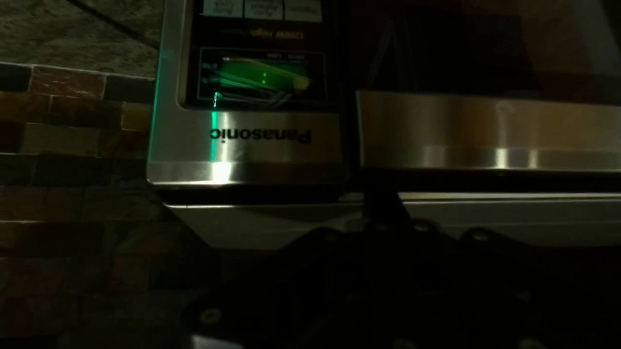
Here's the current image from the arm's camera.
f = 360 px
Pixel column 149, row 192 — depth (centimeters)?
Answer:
55.1 centimeters
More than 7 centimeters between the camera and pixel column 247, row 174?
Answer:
Yes
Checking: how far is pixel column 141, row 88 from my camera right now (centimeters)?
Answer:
60.1 centimeters
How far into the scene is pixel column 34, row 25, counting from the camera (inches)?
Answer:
19.1 inches
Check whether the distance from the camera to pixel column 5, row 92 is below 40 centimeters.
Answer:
No
